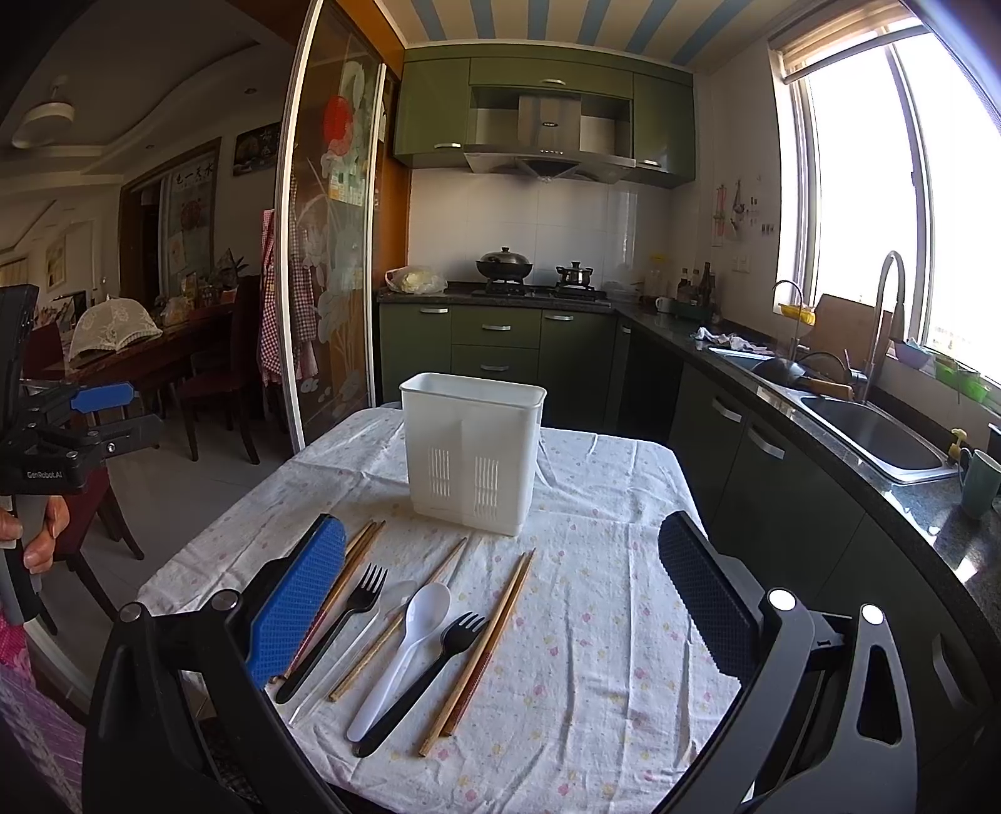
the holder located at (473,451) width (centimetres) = 14.2
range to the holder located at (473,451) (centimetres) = 38.7
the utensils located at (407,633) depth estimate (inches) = 11.2
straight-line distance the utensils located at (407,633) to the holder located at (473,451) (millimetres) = 188
